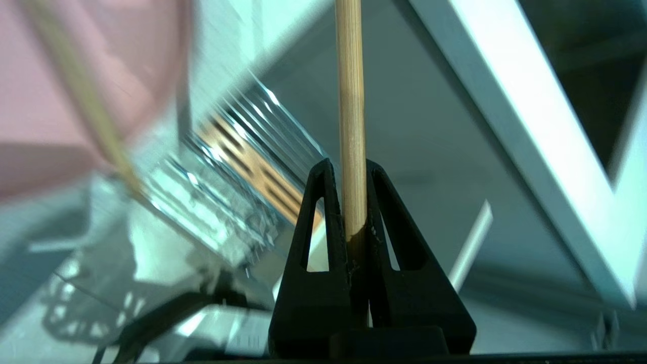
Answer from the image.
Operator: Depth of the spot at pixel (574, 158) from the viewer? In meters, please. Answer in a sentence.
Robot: From the viewpoint of this photo, the spot at pixel (574, 158) is 0.479 m away.
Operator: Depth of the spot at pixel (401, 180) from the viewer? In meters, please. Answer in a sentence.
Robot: From the viewpoint of this photo, the spot at pixel (401, 180) is 0.685 m away.
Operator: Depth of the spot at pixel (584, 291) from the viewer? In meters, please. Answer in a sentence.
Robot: From the viewpoint of this photo, the spot at pixel (584, 291) is 0.644 m away.
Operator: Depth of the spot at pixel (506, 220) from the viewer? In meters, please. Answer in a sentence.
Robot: From the viewpoint of this photo, the spot at pixel (506, 220) is 0.606 m away.
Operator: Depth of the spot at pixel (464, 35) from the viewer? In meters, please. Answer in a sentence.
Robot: From the viewpoint of this photo, the spot at pixel (464, 35) is 0.366 m away.
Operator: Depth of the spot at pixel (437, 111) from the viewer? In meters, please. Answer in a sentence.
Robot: From the viewpoint of this photo, the spot at pixel (437, 111) is 0.477 m away.
